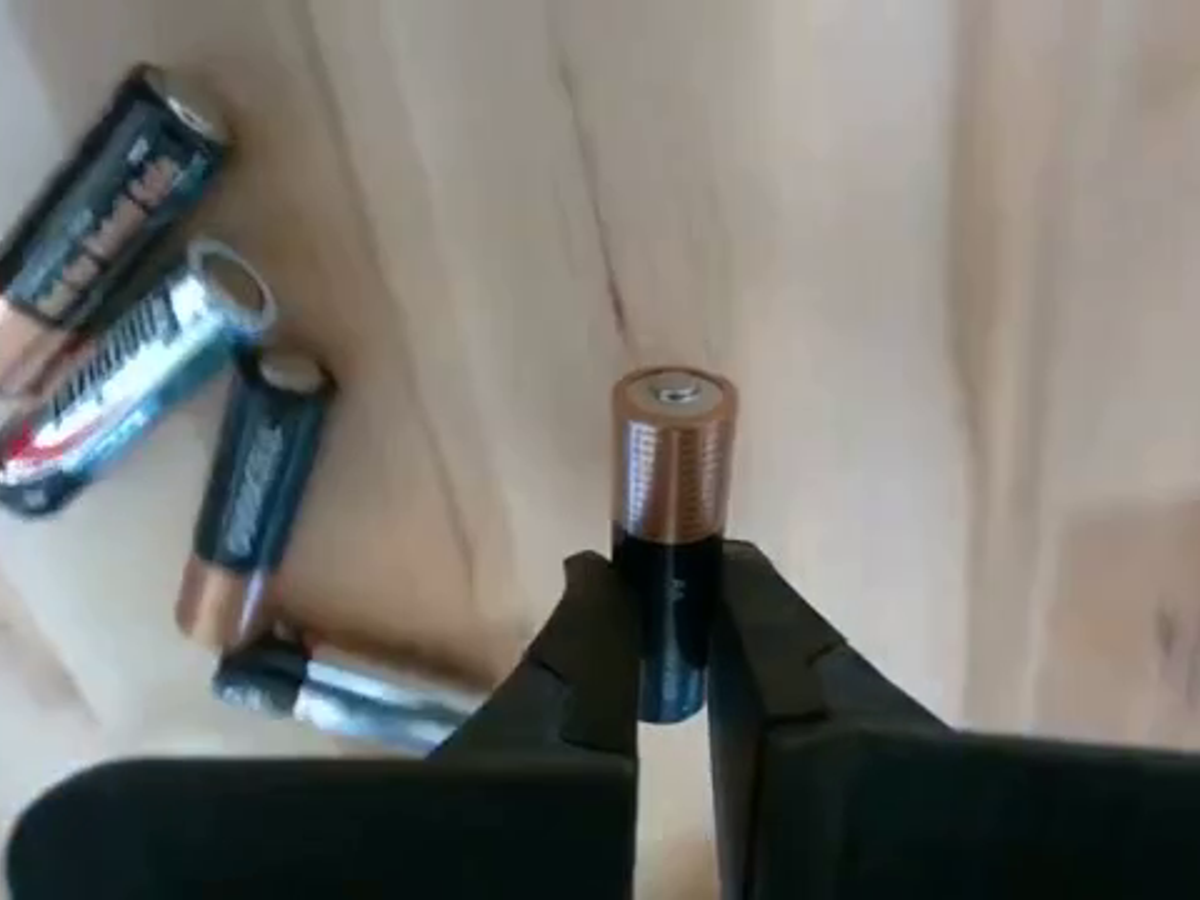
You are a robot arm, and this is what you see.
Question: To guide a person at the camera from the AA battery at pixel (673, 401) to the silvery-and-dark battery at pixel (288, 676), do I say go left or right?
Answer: left

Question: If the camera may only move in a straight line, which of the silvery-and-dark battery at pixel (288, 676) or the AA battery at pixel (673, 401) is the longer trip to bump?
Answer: the silvery-and-dark battery

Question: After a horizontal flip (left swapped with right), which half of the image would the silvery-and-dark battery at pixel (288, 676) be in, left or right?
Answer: right

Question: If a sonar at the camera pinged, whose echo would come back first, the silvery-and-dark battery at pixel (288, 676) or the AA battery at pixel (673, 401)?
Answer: the AA battery

